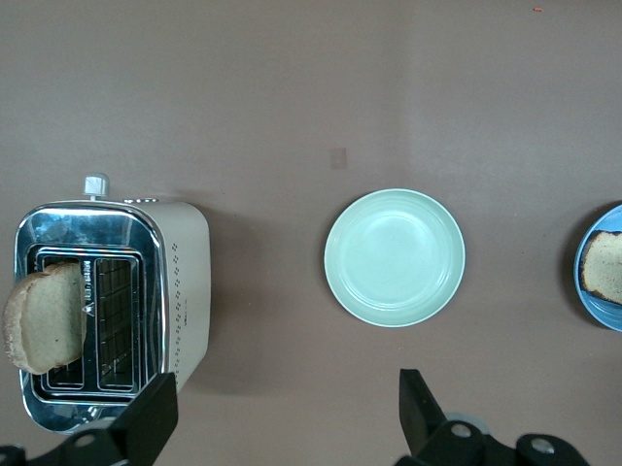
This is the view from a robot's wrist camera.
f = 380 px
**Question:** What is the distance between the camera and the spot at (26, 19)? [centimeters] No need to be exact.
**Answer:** Approximately 52 centimeters.

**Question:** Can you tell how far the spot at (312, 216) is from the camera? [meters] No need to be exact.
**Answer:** Approximately 0.55 meters.

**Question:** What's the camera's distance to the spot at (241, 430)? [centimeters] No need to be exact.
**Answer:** Approximately 59 centimeters.

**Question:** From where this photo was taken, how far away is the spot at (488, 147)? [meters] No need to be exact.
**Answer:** Approximately 0.54 meters.

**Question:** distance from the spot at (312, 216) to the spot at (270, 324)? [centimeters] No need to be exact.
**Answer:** Approximately 17 centimeters.

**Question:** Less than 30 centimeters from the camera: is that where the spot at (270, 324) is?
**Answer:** No.

